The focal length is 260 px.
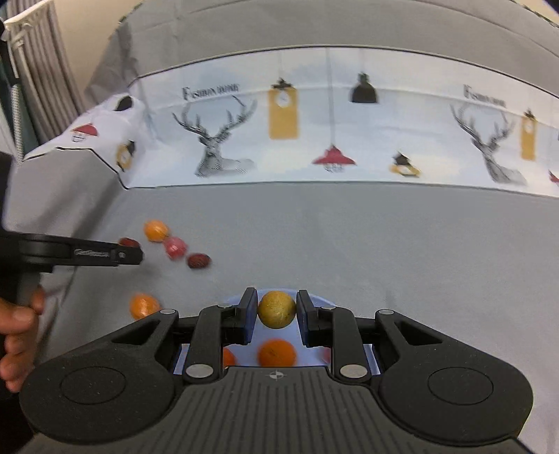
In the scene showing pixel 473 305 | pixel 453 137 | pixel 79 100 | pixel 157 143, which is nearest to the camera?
pixel 473 305

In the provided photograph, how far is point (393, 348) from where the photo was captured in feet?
0.222

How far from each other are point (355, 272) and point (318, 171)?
0.223 metres

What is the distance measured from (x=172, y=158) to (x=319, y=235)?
39.7 cm

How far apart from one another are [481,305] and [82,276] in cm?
59.6

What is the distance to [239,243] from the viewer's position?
1.212ft

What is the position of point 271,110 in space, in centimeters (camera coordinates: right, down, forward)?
(-1.2, -25.9, 50.1)

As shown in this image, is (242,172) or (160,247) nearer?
(160,247)

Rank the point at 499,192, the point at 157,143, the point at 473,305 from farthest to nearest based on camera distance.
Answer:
the point at 157,143
the point at 499,192
the point at 473,305

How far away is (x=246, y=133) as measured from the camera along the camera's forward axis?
52.2cm

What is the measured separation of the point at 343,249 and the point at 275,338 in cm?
14.8

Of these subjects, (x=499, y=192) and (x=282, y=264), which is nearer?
(x=282, y=264)

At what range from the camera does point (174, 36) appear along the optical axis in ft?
1.377

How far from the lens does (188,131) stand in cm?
54.6

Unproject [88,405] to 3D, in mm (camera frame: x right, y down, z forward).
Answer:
(-41, 37, 36)

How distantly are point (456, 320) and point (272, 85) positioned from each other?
520 mm

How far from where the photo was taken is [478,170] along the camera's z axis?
41.4cm

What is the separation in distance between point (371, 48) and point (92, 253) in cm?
55.8

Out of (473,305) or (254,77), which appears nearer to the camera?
(473,305)

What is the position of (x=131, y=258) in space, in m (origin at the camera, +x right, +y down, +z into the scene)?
(-0.134, 0.021, 0.213)

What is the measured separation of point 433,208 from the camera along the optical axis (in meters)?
0.368

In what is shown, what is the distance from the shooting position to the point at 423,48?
0.368 metres

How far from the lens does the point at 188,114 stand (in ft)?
1.721
